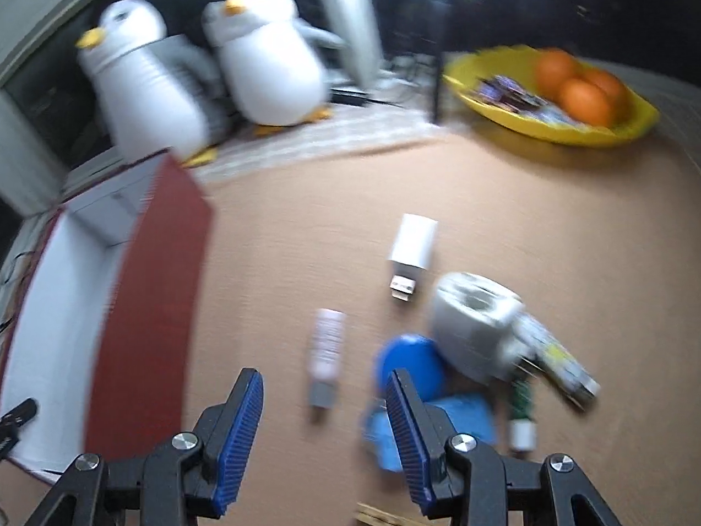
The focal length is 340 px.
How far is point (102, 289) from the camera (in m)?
0.37
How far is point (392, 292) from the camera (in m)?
0.26
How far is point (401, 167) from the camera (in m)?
0.34
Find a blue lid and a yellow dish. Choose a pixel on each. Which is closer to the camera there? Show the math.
Blue lid: pixel (408, 351), depth ≈ 22.9 cm
Yellow dish: pixel (512, 63), depth ≈ 34.6 cm
Comparison: 22.9 < 34.6
Answer: blue lid
